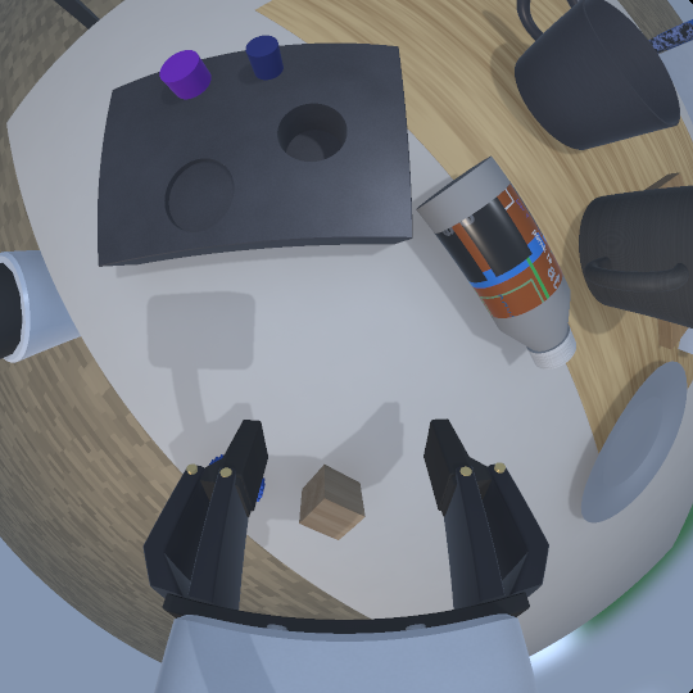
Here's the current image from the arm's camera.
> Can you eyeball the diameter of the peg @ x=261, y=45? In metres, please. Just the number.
0.014
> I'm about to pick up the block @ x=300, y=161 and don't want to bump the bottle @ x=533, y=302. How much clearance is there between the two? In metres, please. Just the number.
0.007
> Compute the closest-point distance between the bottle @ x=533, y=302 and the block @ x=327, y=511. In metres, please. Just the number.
0.133
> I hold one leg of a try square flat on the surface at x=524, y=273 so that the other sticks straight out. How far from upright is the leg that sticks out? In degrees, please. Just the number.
19
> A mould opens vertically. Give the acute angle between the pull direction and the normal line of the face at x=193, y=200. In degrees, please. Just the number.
0
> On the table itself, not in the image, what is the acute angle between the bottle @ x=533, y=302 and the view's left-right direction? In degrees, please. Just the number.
50
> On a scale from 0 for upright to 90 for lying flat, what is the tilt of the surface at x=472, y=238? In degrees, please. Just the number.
42
